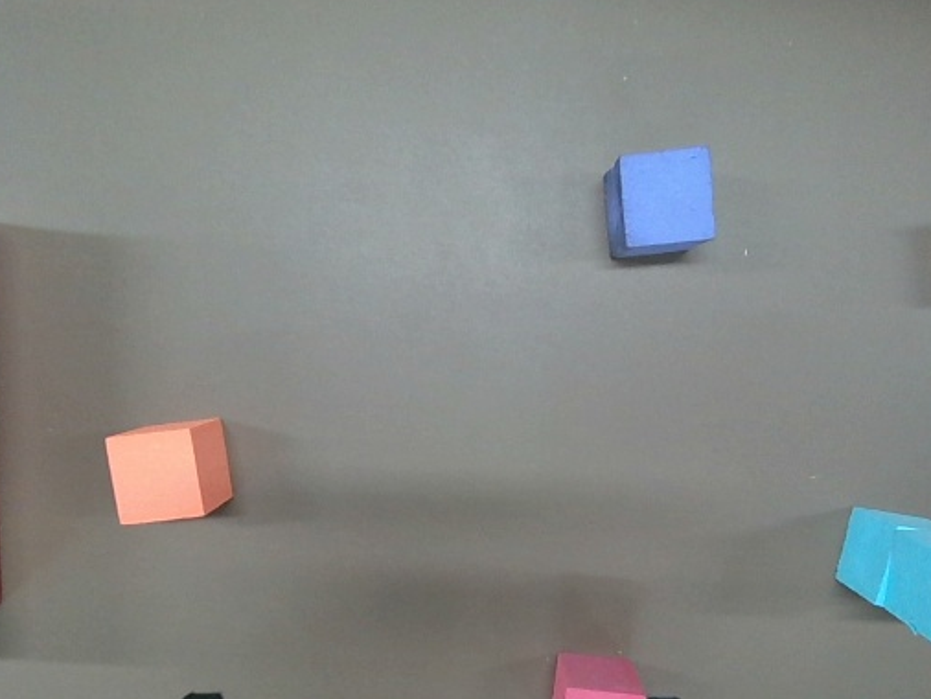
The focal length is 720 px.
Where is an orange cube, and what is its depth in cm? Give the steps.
Location: (168, 468)
Endpoints: (113, 480), (227, 463)
Apparent span = √((227 − 113)² + (480 − 463)²) = 115 px
Physical span ≈ 7.9 cm
Depth = focal length × physical span / apparent span = 720 × 7.9 / 115 = 49.5 cm
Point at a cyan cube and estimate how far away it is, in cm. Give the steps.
Location: (863, 569)
Endpoints: (852, 590), (902, 515)
Apparent span = √((902 − 852)² + (590 − 515)²) = 90 px
Physical span ≈ 6.7 cm
Depth = focal length × physical span / apparent span = 720 × 6.7 / 90 = 53.6 cm
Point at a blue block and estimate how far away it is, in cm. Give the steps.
Location: (657, 192)
Endpoints: (605, 207), (710, 198)
Apparent span = √((710 − 605)² + (207 − 198)²) = 105 px
Physical span ≈ 7.0 cm
Depth = focal length × physical span / apparent span = 720 × 7.0 / 105 = 48.0 cm
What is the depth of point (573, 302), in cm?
53.1
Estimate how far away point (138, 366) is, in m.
0.540
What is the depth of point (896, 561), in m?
0.490
